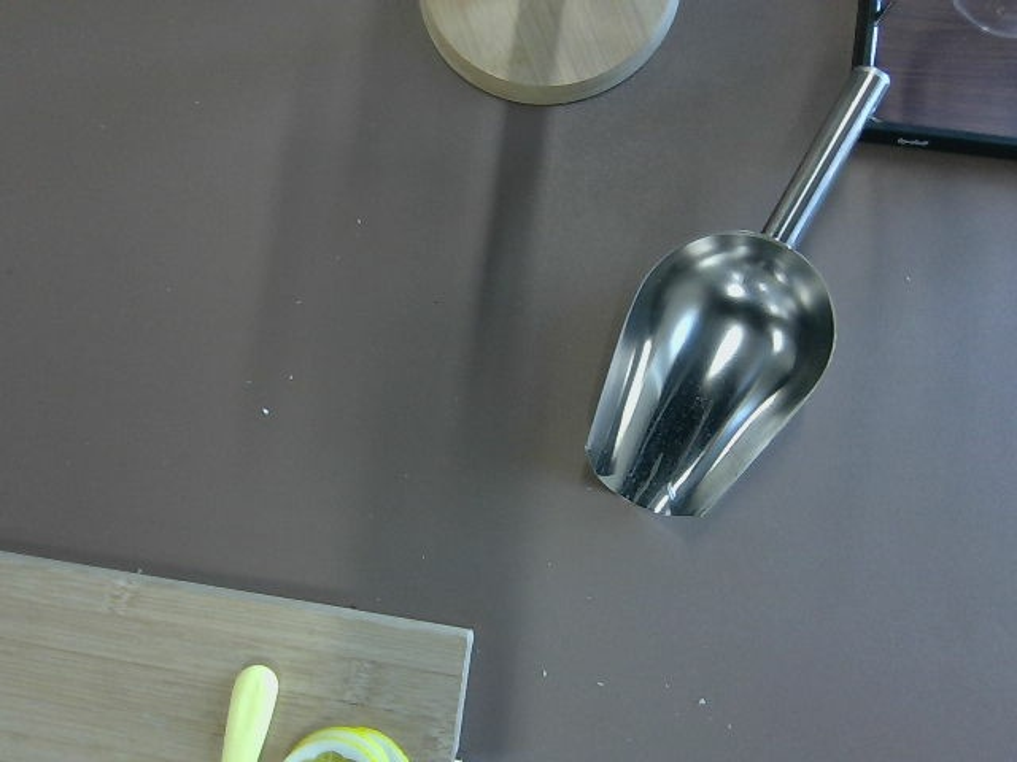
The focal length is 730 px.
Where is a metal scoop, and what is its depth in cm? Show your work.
Position in the image: (725, 345)
Endpoints: (700, 240), (830, 354)
Size in the image = sqrt((830 - 700)^2 + (354 - 240)^2) = 173 px
True size: about 8.3 cm
Distance = focal length * true size / size in the image = 730 * 8.3 / 173 = 35.0 cm
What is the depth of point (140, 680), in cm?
38.1
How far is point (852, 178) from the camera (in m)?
0.404
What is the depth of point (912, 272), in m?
0.396
